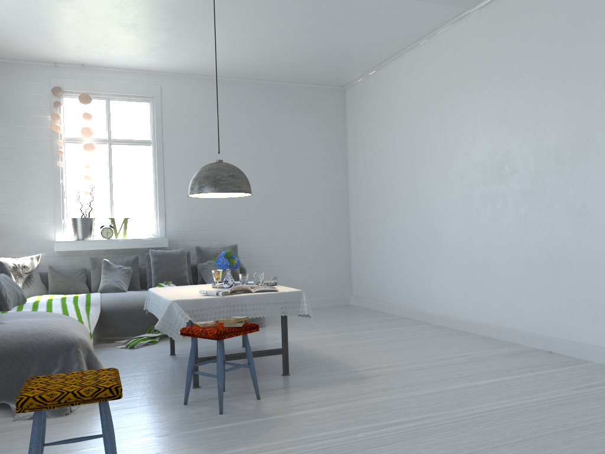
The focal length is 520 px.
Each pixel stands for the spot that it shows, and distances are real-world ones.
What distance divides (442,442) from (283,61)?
5915mm

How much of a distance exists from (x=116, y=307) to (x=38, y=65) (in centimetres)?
359

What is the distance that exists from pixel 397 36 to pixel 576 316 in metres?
4.00

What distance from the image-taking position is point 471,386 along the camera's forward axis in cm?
399

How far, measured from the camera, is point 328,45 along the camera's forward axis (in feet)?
22.7

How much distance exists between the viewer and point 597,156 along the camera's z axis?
4.51 metres

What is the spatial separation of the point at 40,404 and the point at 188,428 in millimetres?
1286

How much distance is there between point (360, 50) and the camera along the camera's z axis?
7.12m

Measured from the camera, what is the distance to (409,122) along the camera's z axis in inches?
281

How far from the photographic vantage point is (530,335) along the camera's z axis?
5.24m

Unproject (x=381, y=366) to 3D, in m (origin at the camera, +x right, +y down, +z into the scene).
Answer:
(0.71, 1.16, 4.66)

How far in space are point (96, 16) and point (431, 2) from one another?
3.68 metres

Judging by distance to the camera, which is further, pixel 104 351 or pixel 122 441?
pixel 104 351

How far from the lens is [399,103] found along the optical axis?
7362 millimetres

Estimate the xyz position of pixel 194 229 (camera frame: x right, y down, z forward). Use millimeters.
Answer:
(-1635, -113, 7942)

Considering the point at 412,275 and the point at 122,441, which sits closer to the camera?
the point at 122,441

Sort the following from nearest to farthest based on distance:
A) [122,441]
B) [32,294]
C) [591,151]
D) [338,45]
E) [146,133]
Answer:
[122,441], [591,151], [32,294], [338,45], [146,133]

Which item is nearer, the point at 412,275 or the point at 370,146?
the point at 412,275

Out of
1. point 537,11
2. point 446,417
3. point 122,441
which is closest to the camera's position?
point 122,441

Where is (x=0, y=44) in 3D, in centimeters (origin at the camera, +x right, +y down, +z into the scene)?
(-373, -238, 647)

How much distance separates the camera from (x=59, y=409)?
11.8 feet

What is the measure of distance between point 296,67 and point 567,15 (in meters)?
3.94

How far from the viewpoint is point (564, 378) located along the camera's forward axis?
4.11m
